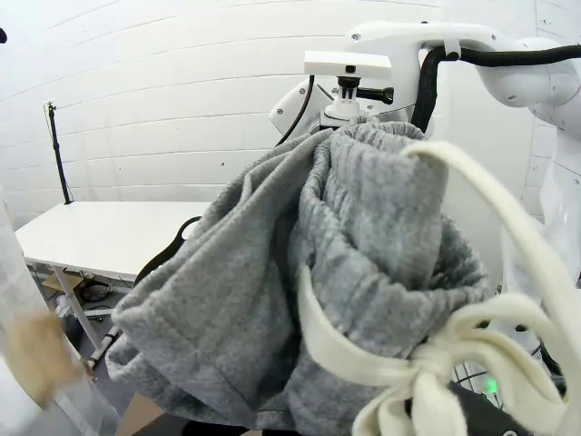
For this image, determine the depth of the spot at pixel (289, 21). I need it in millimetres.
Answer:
Maybe 1339 mm.
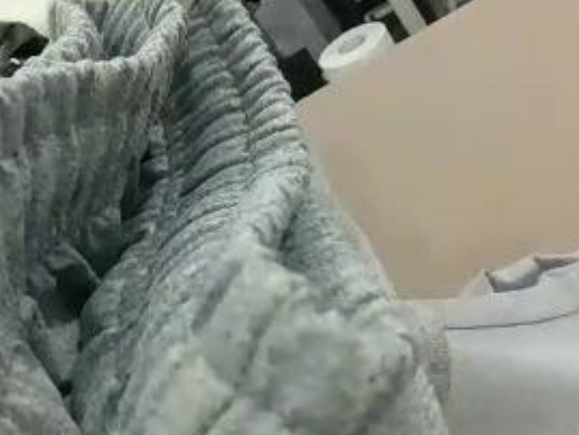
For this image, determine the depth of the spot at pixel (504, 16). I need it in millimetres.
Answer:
Maybe 650 mm.
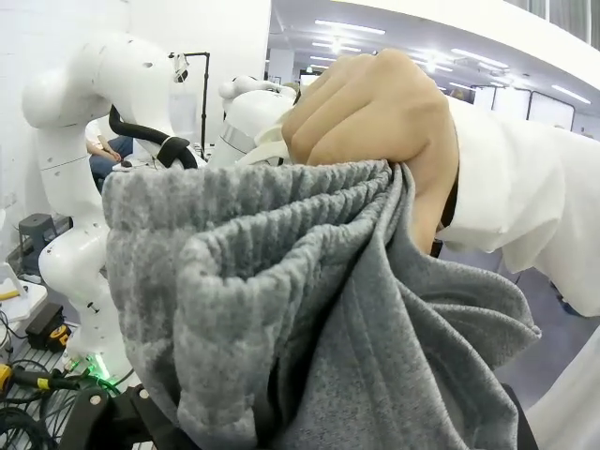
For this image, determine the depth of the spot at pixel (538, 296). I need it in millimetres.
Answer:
Maybe 2523 mm.
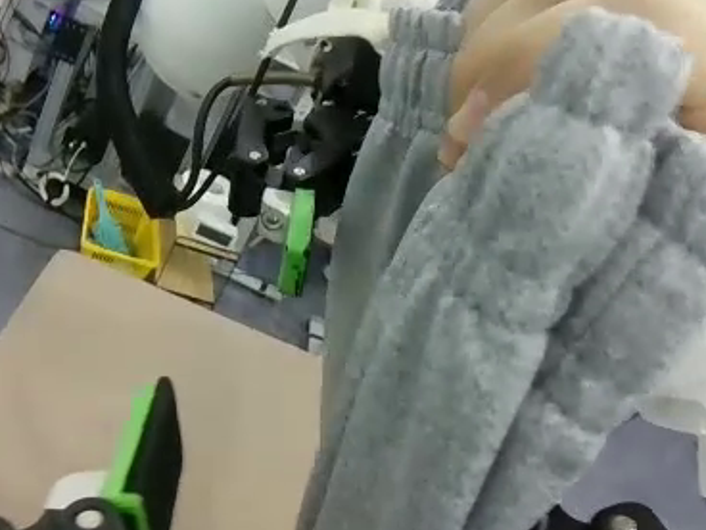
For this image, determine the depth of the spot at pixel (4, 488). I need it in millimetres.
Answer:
Maybe 535 mm.
